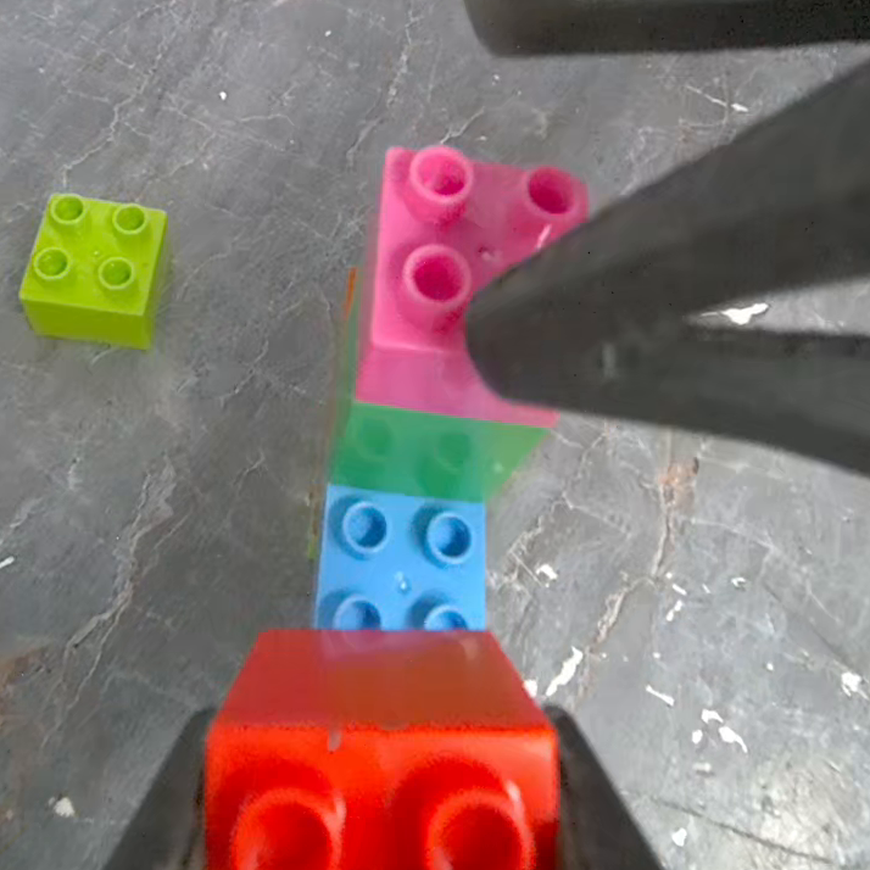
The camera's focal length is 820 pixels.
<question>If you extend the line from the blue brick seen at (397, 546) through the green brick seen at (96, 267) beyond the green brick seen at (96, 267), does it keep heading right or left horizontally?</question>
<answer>left</answer>
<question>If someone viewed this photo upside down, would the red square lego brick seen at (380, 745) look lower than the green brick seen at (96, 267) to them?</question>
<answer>no</answer>
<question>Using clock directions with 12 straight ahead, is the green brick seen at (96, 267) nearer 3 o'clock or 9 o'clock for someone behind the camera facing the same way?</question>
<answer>9 o'clock</answer>
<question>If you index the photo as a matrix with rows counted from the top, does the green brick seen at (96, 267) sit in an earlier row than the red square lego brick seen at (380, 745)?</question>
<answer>yes</answer>
